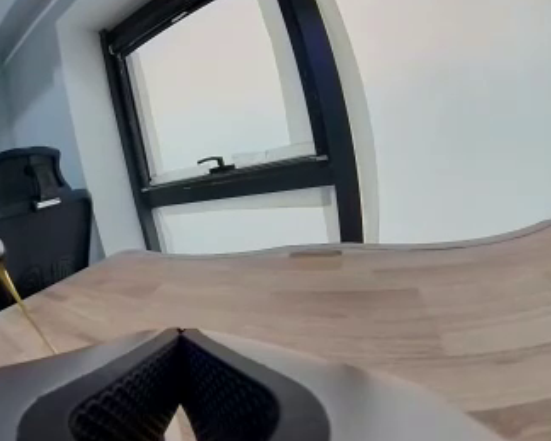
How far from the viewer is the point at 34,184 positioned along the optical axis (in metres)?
0.520

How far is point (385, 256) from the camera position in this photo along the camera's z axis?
0.534m

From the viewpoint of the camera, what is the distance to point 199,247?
1.110 meters

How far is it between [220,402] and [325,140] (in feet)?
2.673

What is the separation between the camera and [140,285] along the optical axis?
20.72 inches

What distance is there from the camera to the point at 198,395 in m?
0.091

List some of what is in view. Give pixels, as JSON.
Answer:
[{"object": "spoon handle", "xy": [24, 314]}]

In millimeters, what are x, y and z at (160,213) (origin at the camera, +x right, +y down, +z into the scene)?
(-526, -26, 1110)

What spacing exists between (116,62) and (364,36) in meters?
1.023

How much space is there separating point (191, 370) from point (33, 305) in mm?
641

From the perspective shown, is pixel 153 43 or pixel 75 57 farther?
pixel 153 43

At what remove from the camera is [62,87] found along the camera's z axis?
0.690 metres

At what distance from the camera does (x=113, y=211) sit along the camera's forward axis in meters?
0.912

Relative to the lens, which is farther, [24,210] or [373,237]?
[373,237]

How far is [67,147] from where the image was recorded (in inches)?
30.08

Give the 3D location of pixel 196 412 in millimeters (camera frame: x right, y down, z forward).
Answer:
(-27, 81, 92)

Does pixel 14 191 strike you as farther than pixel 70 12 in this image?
No

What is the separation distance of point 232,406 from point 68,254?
962 millimetres
